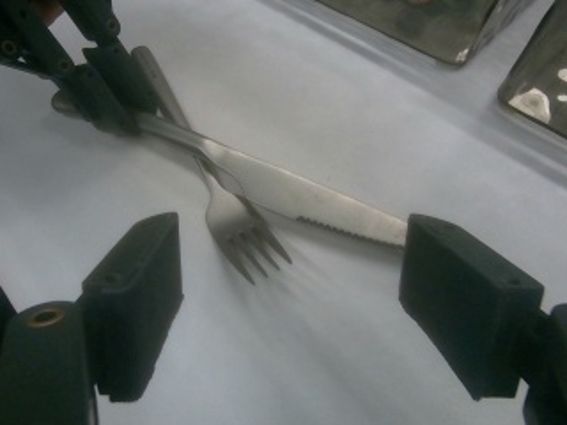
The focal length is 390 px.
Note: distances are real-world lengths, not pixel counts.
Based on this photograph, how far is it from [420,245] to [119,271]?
6.6cm

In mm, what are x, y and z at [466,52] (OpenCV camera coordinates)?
(103, -91, 224)

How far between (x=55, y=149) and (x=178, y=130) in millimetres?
72

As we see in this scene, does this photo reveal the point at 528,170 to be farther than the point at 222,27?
No

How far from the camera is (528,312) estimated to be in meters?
0.070

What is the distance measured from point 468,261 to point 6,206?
21.0 cm

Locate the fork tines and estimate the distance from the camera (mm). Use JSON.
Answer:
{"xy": [254, 247], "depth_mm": 172}

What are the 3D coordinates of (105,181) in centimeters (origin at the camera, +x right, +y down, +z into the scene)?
(-9.3, -1.6, 19.4)

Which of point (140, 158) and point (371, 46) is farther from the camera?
point (371, 46)

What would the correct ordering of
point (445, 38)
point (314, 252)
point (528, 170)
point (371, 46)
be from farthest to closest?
point (371, 46)
point (445, 38)
point (528, 170)
point (314, 252)

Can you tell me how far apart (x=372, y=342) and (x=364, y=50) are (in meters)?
0.177

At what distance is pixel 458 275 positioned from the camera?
79 millimetres

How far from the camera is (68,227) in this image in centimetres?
18.1

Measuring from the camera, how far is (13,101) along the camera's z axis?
0.736 feet

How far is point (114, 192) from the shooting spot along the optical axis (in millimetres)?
191

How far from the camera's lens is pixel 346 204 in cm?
18.1

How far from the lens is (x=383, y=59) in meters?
0.239

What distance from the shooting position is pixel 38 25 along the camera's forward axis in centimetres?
15.0
